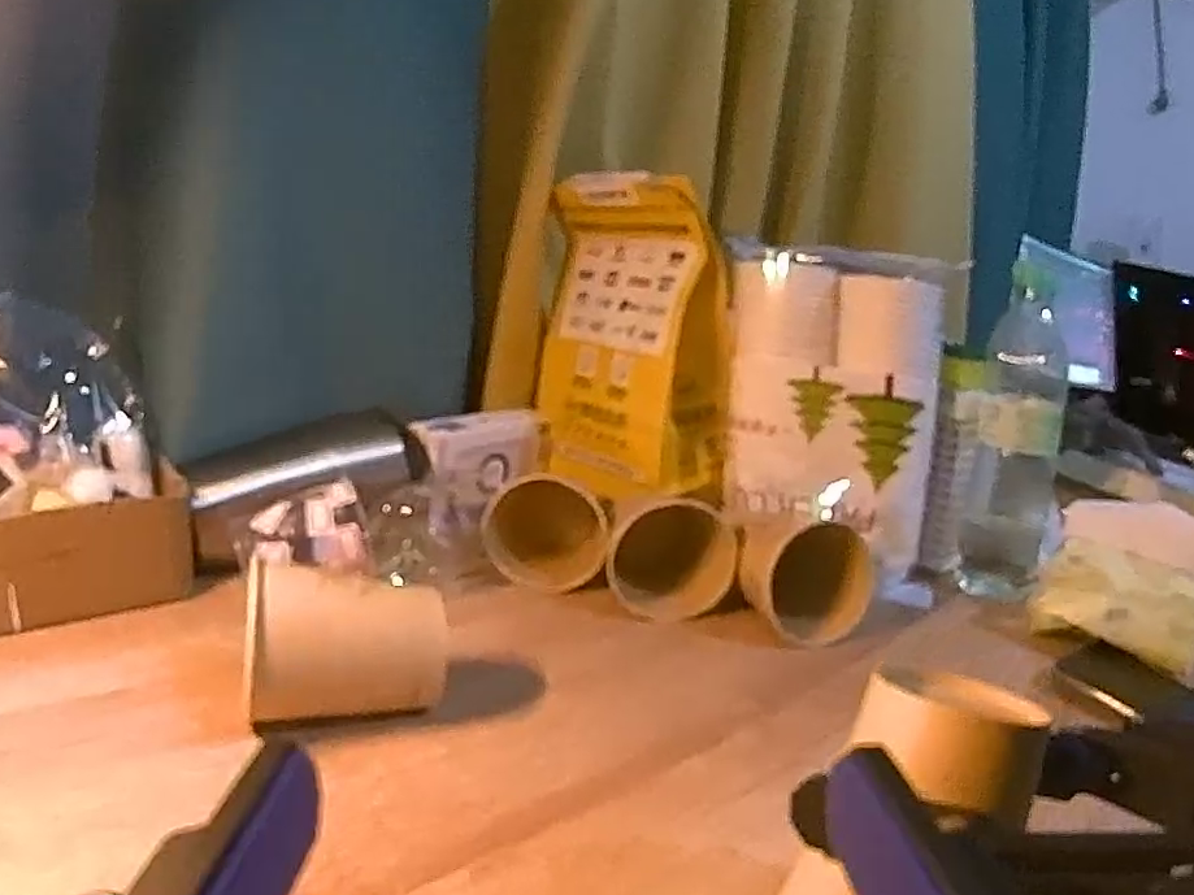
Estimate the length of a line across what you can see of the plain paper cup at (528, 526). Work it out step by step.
Actual span ≈ 8.0 cm
Edge pixels: (484, 512), (609, 554)
Span in the image = sqrt((609 - 484)^2 + (554 - 512)^2) = 132 px
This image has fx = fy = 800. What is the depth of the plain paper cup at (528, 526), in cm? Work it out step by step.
Distance = focal length * actual span / span in the image = 800 * 8.0 / 132 = 48.5 cm
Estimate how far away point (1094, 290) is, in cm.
145.2
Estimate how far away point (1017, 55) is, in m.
0.958
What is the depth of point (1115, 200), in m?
1.655
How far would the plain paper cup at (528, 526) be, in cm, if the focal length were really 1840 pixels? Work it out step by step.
Distance = focal length * actual span / span in the image = 1840 * 8.0 / 132 = 111.5 cm
